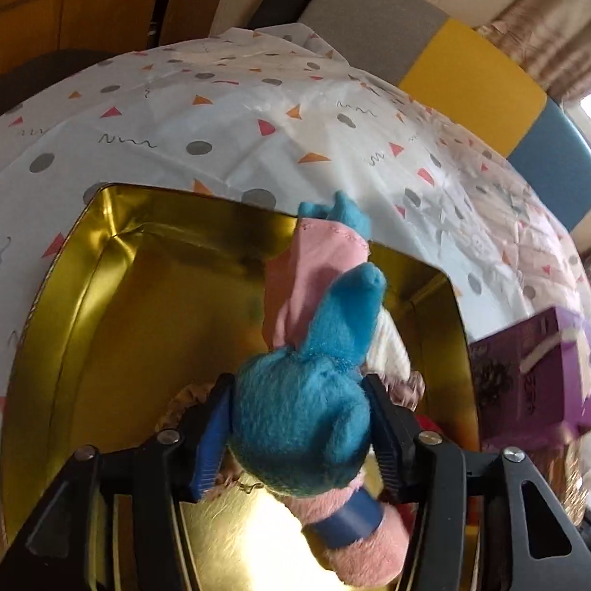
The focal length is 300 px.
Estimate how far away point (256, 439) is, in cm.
9.6
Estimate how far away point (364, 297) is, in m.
0.106
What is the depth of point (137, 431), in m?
0.144
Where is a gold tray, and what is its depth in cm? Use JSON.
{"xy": [149, 302], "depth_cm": 18.3}
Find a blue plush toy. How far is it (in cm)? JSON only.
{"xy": [301, 409], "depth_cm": 9.4}
